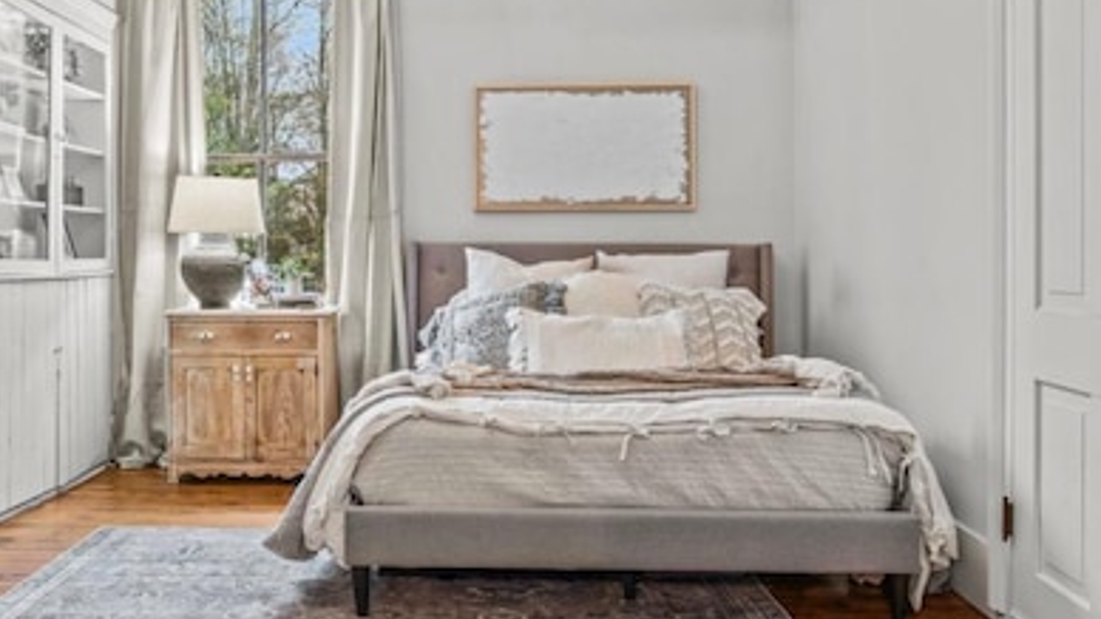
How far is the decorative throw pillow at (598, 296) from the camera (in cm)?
443.0
